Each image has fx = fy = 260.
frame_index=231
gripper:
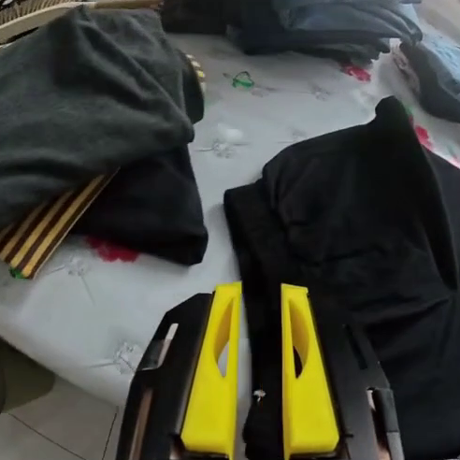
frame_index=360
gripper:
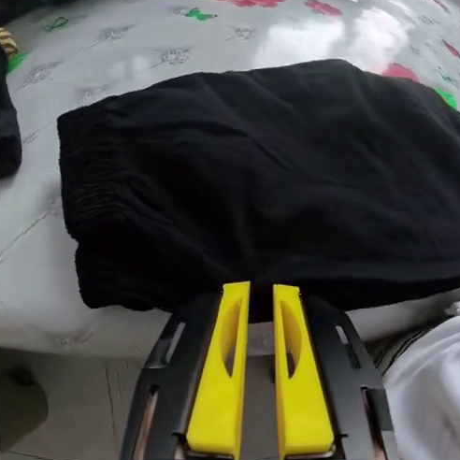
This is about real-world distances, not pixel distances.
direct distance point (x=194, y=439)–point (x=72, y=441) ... 127.5 cm
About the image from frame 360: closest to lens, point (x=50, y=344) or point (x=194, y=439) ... Point (x=194, y=439)
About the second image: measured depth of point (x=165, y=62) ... 31.8 cm
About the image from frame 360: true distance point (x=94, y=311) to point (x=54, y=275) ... 5.2 cm
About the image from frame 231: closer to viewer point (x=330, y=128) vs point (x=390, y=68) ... Point (x=330, y=128)
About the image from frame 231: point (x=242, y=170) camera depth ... 35.5 cm
